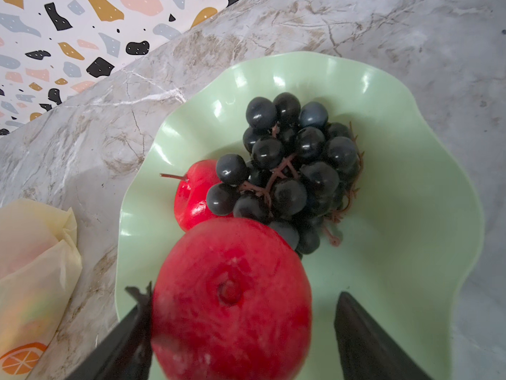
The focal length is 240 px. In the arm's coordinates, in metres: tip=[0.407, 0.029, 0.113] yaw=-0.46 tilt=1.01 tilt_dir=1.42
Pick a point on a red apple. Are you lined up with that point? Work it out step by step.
Red apple: at (225, 253)
Where the gripper would land if lowered vertically: (248, 306)
Error right in the image ≈ 0.004 m
Error up in the image ≈ 0.015 m
Image right, in the arm's axes = (cos(yaw), sin(yaw)) = (cos(-0.46), sin(-0.46)) = (0.896, -0.444)
Image up, in the arm's axes = (-sin(yaw), cos(yaw)) = (0.444, 0.896)
Move = error right × image right + error up × image up = 0.004 × (0.896, -0.444) + 0.015 × (0.444, 0.896) = (0.010, 0.012) m
New position = tip + move = (0.407, 0.029) + (0.010, 0.012) = (0.417, 0.041) m
Length of the move = √(0.010² + 0.012²) = 0.016 m
Lined up (within 0.02 m)? 0.016 < 0.02, so yes
